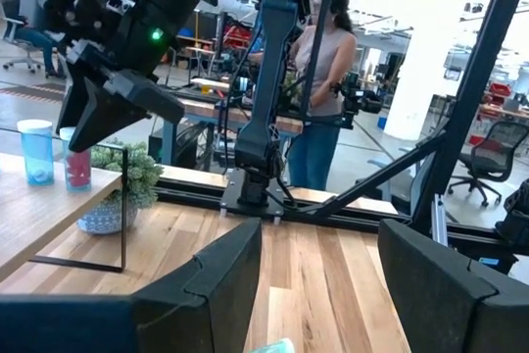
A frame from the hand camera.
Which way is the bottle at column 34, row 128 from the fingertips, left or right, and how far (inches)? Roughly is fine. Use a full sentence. I need to move sideways to line up with the bottle at column 34, row 128, and the move is 11 in to the left.
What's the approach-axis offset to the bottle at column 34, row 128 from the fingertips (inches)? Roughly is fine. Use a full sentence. The approach depth from the fingertips to the bottle at column 34, row 128 is about 8 in.
